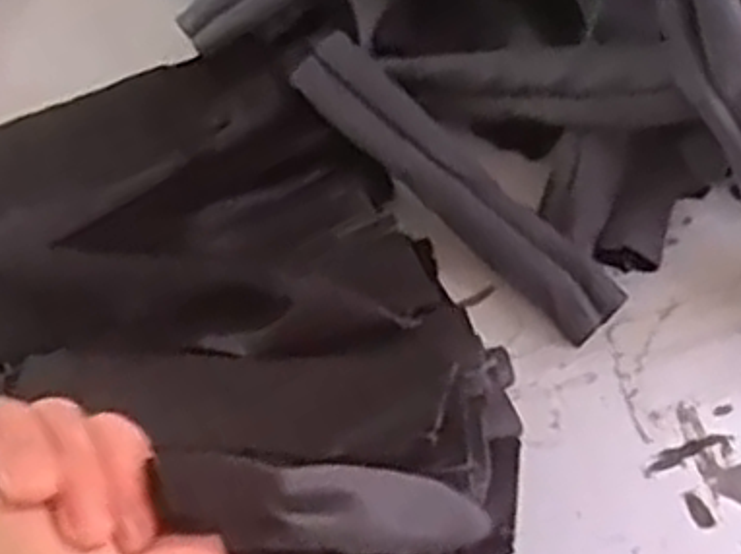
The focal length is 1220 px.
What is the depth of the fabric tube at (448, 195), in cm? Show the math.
Edges: (306, 48), (603, 324)
Actual size ≈ 19.3 cm
Size in pixels = √((603 − 306)² + (324 − 48)²) = 405 px
Depth = focal length × actual size / size in pixels = 1220 × 19.3 / 405 = 58.1 cm
